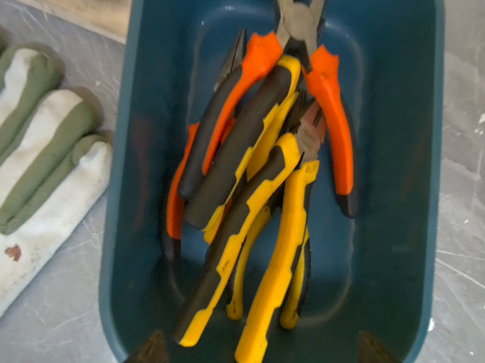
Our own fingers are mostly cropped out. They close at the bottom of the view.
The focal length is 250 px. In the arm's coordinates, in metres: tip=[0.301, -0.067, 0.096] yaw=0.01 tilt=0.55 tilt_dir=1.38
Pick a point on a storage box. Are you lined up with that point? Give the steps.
Storage box: at (399, 181)
Where the gripper would land: (249, 306)
Offset right in the picture: about 0.091 m
Offset up in the picture: about 0.067 m
Picture right, in the arm's axes = (cos(yaw), sin(yaw)) = (cos(0.01), sin(0.01)) = (1.000, 0.010)
Picture up, in the arm's axes = (-sin(yaw), cos(yaw)) = (-0.010, 1.000)
Move = offset right * picture right + offset up * picture up = 0.091 * (1.000, 0.010) + 0.067 * (-0.010, 1.000) = (0.090, 0.068) m
New position = tip + move = (0.301, -0.067) + (0.090, 0.068) = (0.391, 0.001) m
Distance to move = sqrt(0.090^2 + 0.068^2) = 0.113 m
Lined up (within 0.02 m)? 0.113 >= 0.02, so no
